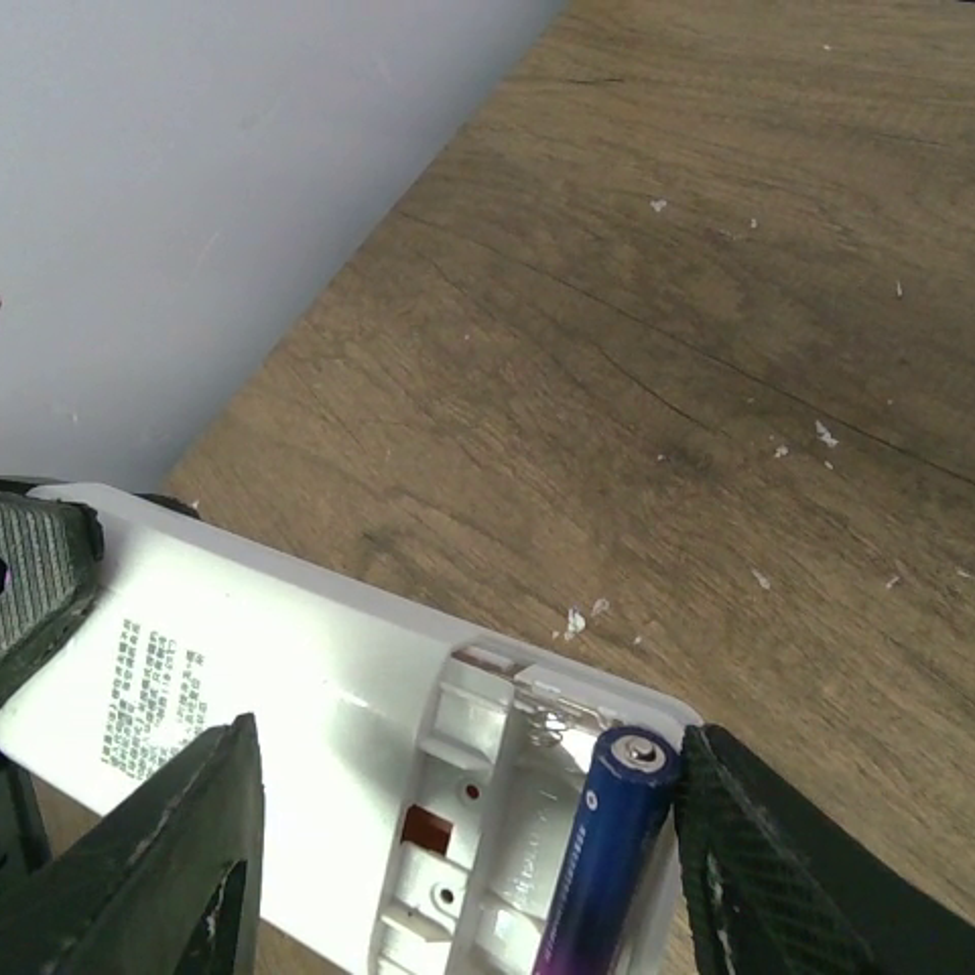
You're trying to reach the thin purple cylinder battery at (624, 803). Move left or right?
right
